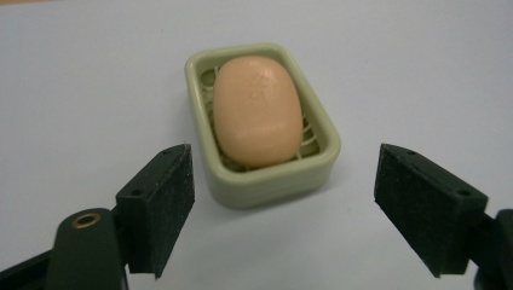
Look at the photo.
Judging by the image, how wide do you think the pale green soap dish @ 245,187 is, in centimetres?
8.5 centimetres
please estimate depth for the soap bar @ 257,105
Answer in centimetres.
16.2 centimetres
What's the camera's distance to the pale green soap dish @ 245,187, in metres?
0.150 metres
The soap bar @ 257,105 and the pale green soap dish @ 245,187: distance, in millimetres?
51 millimetres
